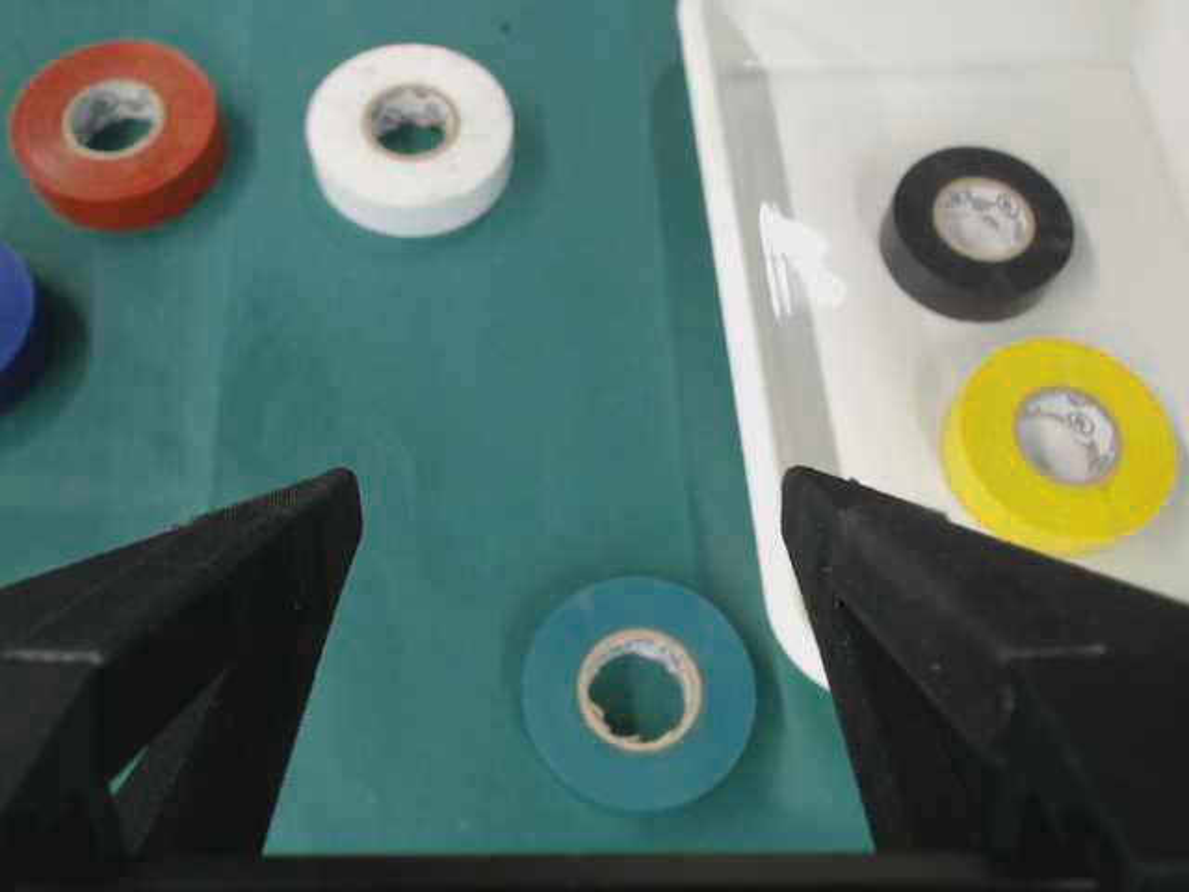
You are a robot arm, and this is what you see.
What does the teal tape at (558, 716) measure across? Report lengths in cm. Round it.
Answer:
Approximately 7 centimetres.
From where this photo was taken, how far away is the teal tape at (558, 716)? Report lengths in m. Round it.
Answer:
Approximately 0.36 metres.
